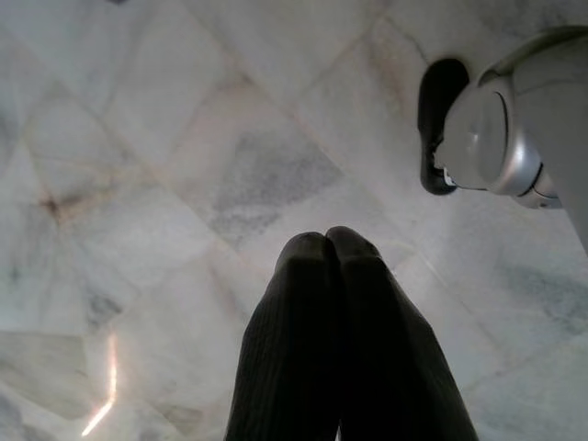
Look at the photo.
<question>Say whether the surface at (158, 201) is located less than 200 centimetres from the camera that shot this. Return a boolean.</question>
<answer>True</answer>
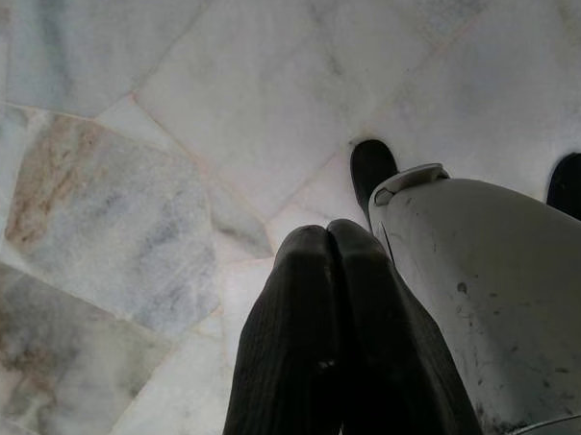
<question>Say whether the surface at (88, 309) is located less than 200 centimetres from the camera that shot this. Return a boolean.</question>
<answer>True</answer>
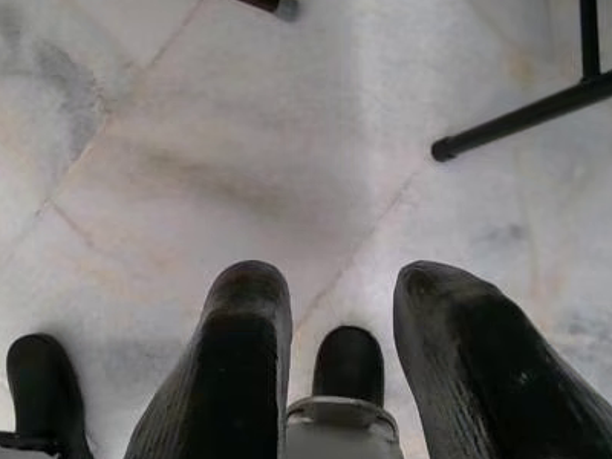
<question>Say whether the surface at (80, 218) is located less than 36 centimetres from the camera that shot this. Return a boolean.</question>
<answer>False</answer>
